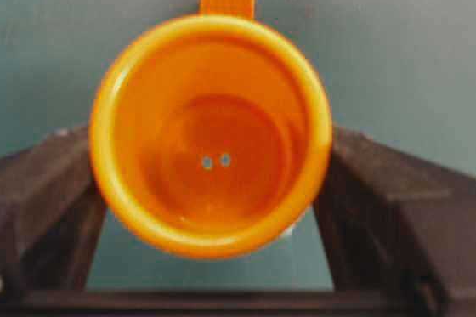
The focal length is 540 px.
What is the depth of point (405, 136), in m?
0.237
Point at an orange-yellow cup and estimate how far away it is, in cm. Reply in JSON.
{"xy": [211, 119], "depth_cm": 15.8}
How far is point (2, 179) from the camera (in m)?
0.093
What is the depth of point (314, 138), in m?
0.120
